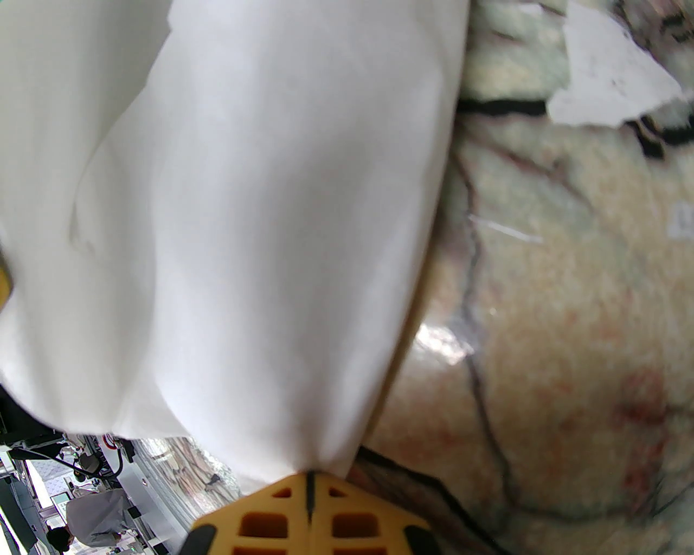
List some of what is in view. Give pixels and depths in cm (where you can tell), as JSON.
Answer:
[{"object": "torn paper scrap", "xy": [611, 92]}, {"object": "napkin", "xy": [244, 217], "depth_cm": 6.5}]

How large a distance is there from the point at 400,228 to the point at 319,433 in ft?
0.17

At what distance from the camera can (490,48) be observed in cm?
4.1

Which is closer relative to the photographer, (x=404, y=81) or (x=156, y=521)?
(x=404, y=81)

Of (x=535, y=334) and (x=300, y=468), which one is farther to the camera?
(x=300, y=468)

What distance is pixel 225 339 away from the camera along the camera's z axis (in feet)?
0.25

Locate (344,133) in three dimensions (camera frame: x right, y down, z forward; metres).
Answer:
(0.005, -0.023, 0.053)

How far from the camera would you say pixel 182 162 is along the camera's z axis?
0.220 ft

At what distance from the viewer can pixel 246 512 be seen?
0.07 metres

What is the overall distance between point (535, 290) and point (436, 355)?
0.072ft

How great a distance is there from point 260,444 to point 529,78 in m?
0.10

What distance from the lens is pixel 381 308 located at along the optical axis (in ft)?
0.21

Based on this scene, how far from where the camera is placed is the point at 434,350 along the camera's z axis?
0.06m

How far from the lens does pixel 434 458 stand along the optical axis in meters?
0.07

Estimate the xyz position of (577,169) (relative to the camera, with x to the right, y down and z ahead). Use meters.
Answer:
(0.037, -0.015, 0.038)

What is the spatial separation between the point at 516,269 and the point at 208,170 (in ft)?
0.18

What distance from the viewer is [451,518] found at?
6.5cm

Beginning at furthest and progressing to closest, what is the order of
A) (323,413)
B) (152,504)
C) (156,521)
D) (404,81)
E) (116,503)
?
(116,503) > (156,521) > (152,504) > (323,413) > (404,81)
